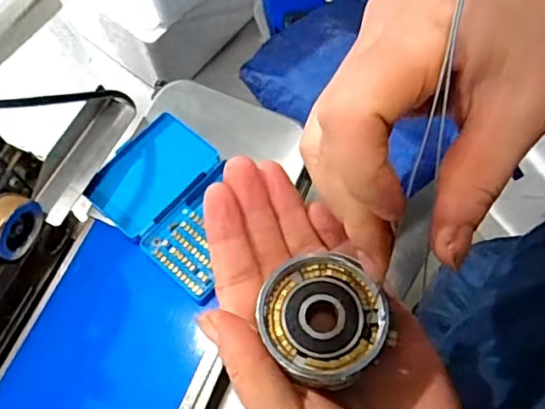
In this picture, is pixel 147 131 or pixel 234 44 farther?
pixel 234 44

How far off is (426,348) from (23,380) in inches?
12.78

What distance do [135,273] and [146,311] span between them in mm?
33

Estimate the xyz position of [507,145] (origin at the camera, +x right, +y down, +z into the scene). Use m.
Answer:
(0.072, -0.018, 0.172)

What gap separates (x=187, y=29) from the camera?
66.3 cm

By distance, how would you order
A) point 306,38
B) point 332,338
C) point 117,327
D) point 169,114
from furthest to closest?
point 306,38, point 169,114, point 117,327, point 332,338

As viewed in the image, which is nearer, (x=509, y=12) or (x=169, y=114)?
(x=509, y=12)

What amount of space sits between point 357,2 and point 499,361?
1.541ft

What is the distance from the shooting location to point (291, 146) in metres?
0.517

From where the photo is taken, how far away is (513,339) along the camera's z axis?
0.791 ft

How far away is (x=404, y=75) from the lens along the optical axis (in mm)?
152

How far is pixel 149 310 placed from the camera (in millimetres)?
463

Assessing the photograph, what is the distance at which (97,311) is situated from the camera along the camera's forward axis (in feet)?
1.490

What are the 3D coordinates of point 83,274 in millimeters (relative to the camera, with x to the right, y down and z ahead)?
(-155, 57, 464)

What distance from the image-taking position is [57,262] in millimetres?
490

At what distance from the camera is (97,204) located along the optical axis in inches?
18.93

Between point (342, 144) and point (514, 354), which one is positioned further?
point (514, 354)

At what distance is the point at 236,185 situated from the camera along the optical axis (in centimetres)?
22.3

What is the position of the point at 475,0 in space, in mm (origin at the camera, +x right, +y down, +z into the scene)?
(58, -58, 160)

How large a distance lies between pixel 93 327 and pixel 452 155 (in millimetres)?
358

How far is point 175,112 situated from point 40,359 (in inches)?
9.17

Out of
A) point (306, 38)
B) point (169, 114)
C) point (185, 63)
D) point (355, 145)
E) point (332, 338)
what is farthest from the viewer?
point (185, 63)

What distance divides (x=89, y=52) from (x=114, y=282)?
405 millimetres
